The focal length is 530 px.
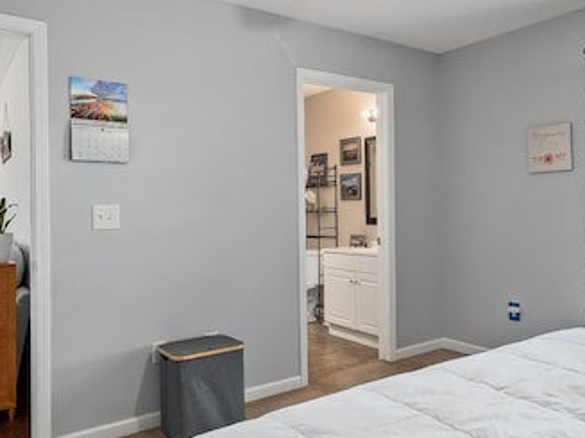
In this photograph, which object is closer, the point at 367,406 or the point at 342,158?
the point at 367,406

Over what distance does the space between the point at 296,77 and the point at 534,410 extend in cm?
260

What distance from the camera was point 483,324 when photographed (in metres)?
3.90

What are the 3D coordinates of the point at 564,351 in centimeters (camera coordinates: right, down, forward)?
(93, 45, 177)

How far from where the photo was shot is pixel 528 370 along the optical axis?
1.57 m

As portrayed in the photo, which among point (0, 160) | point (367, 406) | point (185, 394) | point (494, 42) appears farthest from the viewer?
point (0, 160)

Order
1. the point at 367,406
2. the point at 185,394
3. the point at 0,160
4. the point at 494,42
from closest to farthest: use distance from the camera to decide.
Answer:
the point at 367,406 < the point at 185,394 < the point at 494,42 < the point at 0,160

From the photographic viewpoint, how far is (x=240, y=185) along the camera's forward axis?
3.21 m

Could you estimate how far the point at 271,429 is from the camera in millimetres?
1203

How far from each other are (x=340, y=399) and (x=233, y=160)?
79.7 inches

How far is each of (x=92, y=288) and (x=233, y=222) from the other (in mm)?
861

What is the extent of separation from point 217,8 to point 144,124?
2.74 feet

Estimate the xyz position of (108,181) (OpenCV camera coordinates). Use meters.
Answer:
(-0.94, -0.19, 2.78)

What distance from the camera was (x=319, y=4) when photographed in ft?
10.4

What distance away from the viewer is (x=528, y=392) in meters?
1.40

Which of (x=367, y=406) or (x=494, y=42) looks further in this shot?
(x=494, y=42)

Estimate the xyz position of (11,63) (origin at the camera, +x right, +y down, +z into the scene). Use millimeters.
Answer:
(-2172, -1213, 4248)

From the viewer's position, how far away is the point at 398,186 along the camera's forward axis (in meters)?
3.97

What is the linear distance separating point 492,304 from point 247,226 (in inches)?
75.9

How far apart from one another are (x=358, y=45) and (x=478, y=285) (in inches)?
77.7

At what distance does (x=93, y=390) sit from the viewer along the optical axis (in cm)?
274

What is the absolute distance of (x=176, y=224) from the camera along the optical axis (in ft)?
9.80

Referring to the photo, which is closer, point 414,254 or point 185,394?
point 185,394
